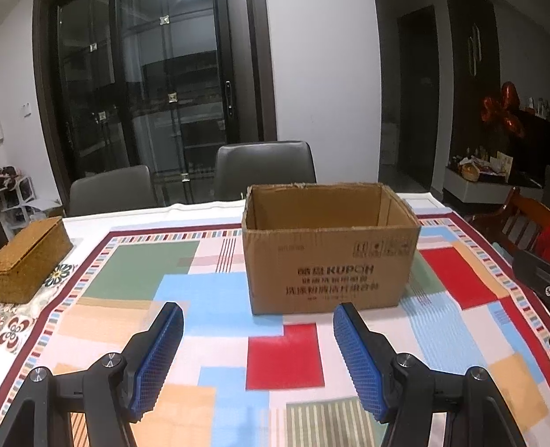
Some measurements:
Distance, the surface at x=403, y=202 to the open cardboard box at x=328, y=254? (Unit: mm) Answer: approx. 149 millimeters
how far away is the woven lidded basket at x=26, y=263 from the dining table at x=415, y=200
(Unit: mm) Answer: approx. 1035 millimeters
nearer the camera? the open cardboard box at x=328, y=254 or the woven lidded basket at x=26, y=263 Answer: the open cardboard box
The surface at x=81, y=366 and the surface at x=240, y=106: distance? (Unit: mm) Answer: approx. 1422 millimeters
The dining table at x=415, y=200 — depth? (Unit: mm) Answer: approx. 742 millimeters
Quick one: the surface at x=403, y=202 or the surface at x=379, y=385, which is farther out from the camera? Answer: the surface at x=403, y=202
